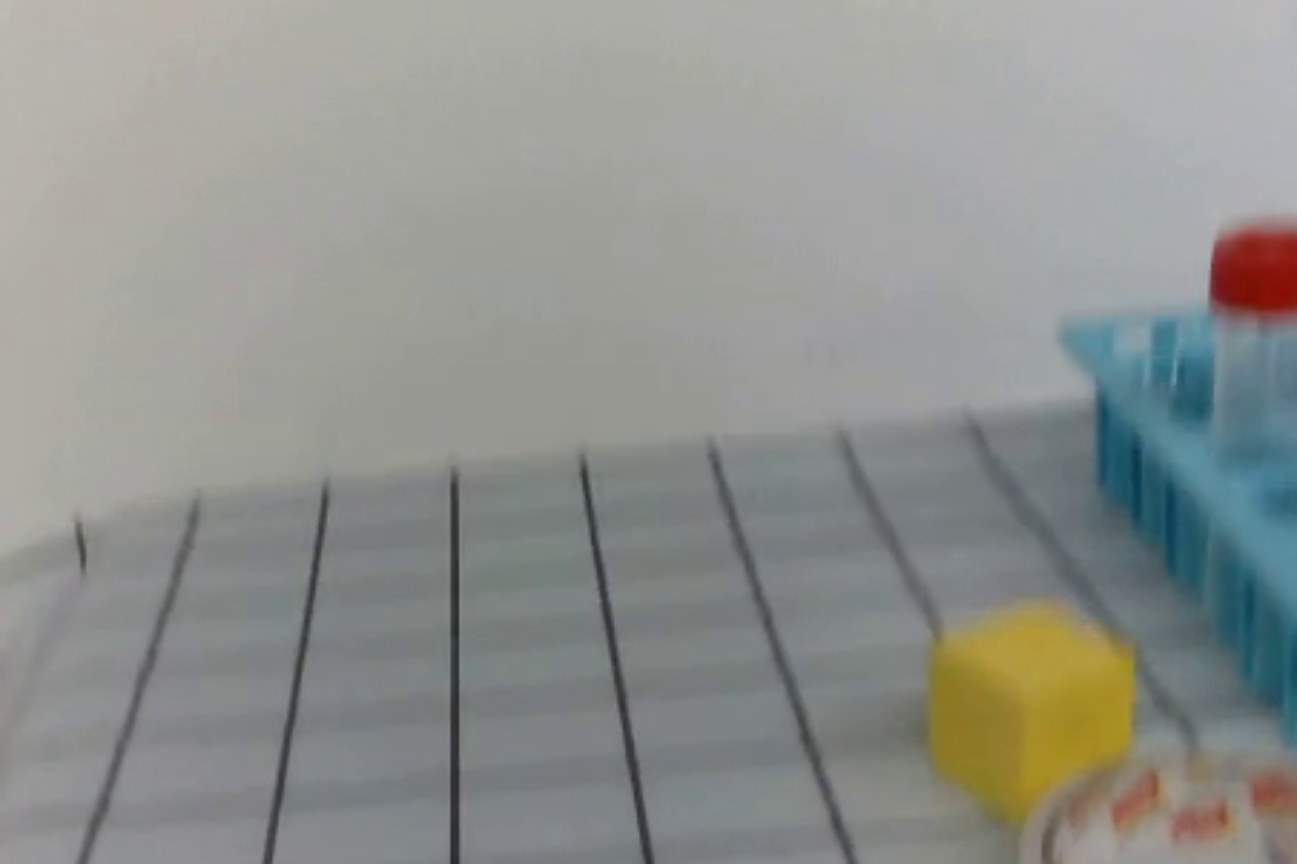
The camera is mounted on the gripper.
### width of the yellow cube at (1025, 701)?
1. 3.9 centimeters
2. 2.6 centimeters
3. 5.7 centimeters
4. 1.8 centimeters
3

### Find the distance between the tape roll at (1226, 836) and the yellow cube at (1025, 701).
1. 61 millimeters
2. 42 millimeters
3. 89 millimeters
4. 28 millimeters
1

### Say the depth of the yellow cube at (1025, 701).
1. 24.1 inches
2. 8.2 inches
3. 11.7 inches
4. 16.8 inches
4

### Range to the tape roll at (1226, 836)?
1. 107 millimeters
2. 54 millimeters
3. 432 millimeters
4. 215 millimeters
3

